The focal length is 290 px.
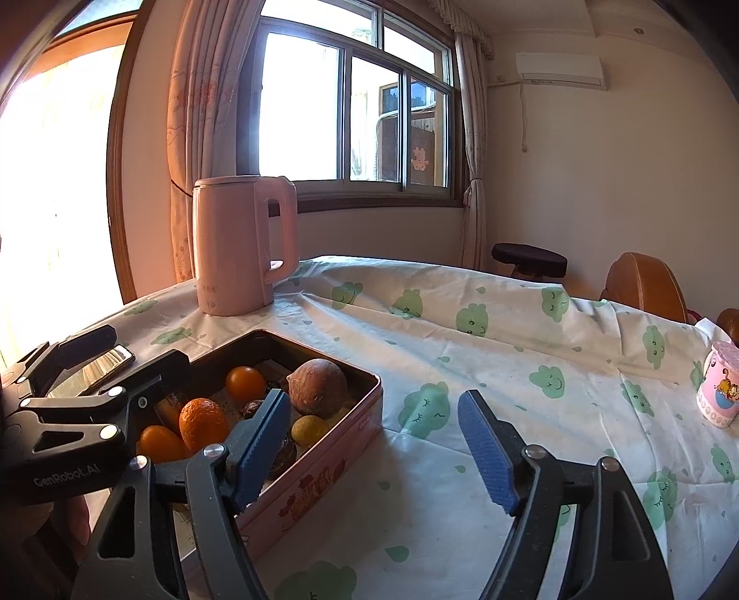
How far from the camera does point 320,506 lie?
0.490 feet

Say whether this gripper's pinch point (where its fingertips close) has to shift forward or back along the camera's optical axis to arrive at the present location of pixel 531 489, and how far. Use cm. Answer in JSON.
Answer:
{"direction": "back", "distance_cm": 7.8}

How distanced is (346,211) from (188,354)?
1.264 metres

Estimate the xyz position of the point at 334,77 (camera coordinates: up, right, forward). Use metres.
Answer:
(1.322, -0.209, 1.127)

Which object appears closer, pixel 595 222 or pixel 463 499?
pixel 463 499

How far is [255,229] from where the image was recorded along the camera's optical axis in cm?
38.4

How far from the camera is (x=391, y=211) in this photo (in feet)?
5.350

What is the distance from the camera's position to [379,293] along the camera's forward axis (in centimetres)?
41.7

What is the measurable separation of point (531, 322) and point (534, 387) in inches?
4.26

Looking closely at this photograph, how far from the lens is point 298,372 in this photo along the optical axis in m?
0.210

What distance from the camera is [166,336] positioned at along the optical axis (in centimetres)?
33.3

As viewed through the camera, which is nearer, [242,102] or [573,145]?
[242,102]

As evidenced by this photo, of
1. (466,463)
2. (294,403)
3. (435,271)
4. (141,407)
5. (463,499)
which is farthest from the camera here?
(435,271)

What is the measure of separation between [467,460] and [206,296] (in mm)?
420

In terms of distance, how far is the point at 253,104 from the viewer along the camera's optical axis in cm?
86.0

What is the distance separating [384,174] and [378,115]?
1.351 feet

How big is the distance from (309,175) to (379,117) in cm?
67.7

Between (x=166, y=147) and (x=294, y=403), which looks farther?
(x=166, y=147)

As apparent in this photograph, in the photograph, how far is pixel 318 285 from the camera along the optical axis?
446 millimetres

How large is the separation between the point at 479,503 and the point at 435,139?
238.6 centimetres

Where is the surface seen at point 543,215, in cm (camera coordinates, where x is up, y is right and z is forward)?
(85.7, 143.1, 194.8)

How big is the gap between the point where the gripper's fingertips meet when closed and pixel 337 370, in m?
0.088

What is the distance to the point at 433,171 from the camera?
6.587 feet

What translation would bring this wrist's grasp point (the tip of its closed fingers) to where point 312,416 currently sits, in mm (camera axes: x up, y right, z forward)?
(-35, -45, 65)

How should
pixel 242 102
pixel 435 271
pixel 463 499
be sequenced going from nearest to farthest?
pixel 463 499 → pixel 435 271 → pixel 242 102

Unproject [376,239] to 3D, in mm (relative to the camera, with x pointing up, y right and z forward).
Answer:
(460, 23, 1613)

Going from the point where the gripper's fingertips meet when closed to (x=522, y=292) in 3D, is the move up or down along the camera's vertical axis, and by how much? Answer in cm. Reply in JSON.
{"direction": "up", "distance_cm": 7.1}
